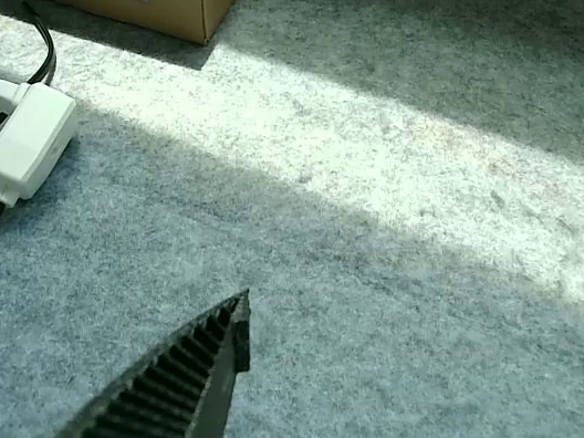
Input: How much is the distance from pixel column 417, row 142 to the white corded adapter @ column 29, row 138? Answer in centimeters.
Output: 18.9 centimeters.
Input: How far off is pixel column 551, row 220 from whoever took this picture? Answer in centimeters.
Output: 25.1 centimeters.
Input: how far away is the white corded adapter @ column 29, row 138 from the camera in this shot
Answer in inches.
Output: 8.5 inches.
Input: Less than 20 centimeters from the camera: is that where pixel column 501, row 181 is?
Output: No.
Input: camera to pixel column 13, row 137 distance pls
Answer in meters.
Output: 0.214 meters.
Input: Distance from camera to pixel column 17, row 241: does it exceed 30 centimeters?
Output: No.
